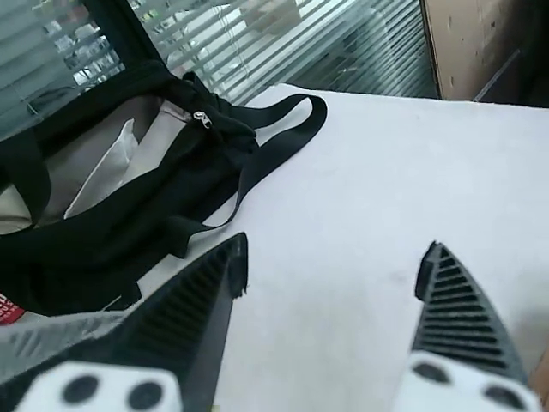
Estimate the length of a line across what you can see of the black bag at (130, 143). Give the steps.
True size ≈ 22.6 cm
Edges: (97, 86), (188, 242)
Apparent size = √((188 − 97)² + (242 − 86)²) = 181 px
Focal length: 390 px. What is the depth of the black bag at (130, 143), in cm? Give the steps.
Depth = focal length × true size / apparent size = 390 × 22.6 / 181 = 48.7 cm
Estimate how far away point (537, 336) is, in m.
0.272
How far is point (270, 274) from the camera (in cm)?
41.8
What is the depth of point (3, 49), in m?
0.547
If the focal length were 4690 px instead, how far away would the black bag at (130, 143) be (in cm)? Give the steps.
Depth = focal length × true size / apparent size = 4690 × 22.6 / 181 = 585.6 cm
